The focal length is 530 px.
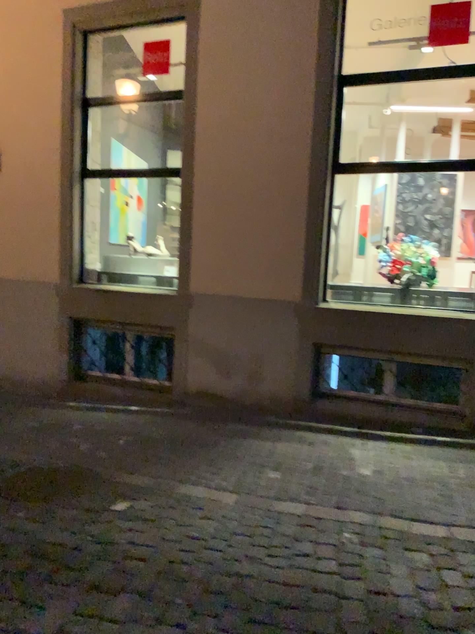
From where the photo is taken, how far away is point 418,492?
357 cm

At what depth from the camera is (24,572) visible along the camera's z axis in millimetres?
2604

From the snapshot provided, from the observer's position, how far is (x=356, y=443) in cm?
453

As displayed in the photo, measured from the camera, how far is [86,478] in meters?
3.93

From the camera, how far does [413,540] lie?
2955mm

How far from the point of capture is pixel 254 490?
143 inches

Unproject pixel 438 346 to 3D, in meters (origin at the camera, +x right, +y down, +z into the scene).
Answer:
(1.88, 0.34, 4.91)

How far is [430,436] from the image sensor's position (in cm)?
470

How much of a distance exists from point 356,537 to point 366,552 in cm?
17

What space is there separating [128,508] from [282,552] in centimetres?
109

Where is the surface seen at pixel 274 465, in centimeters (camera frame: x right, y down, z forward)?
(30, 121, 408)

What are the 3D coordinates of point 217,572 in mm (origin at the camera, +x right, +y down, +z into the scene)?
(-93, 1293, 2596)

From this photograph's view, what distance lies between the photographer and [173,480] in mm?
3828

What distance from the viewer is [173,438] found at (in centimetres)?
484

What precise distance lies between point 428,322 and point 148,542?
3.23m
